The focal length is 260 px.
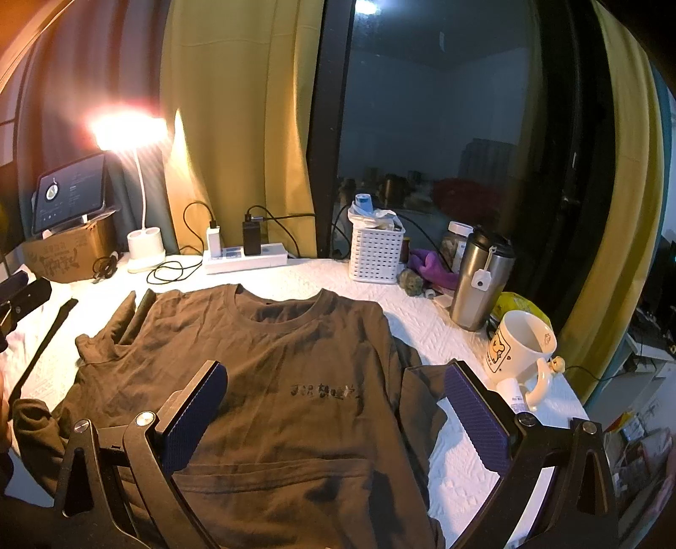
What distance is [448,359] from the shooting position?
35.4 centimetres

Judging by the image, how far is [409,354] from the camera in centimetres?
34.8

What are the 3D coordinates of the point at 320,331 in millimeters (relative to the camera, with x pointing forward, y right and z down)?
(382, -24, 61)

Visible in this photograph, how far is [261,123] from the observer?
0.431 metres

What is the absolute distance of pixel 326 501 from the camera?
0.578ft

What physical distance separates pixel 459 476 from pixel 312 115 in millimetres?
645

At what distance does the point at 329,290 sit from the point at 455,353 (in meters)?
0.253

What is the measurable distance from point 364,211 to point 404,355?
0.886 feet

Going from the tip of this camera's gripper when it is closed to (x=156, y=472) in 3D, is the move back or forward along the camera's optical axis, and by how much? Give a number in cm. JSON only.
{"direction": "back", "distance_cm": 8.9}

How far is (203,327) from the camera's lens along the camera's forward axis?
36.8cm

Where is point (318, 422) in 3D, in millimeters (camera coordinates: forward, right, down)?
(260, -19, 145)

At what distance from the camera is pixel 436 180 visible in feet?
2.048

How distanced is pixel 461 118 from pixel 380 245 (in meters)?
0.455

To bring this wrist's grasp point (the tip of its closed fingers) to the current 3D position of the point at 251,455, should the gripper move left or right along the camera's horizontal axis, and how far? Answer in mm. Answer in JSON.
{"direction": "left", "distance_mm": 87}

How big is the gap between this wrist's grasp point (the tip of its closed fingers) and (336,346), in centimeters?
23.4

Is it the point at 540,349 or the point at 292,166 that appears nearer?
the point at 540,349

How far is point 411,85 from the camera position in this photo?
1.508ft

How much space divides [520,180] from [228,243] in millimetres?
940

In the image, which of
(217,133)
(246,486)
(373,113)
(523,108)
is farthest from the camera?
(523,108)

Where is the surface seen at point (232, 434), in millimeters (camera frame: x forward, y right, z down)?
(233, -112, 155)

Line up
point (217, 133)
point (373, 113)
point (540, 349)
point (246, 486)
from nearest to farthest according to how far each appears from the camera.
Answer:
point (246, 486) → point (540, 349) → point (217, 133) → point (373, 113)

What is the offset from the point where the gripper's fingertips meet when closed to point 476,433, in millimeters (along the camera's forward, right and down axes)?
(-59, 47, 13)

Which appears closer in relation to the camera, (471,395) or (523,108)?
(471,395)

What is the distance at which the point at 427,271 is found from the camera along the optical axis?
486 millimetres

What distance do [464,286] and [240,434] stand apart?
0.374 metres

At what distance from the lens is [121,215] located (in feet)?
1.541

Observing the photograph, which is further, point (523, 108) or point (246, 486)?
point (523, 108)
